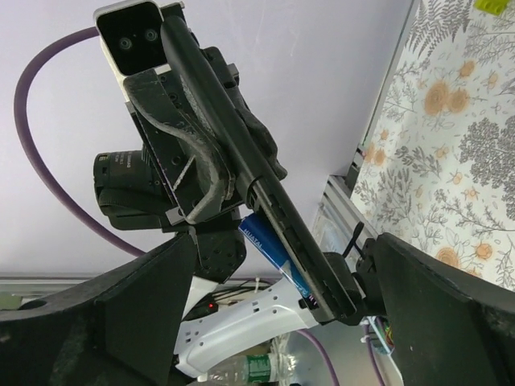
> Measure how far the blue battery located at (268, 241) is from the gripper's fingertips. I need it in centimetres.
0.8cm
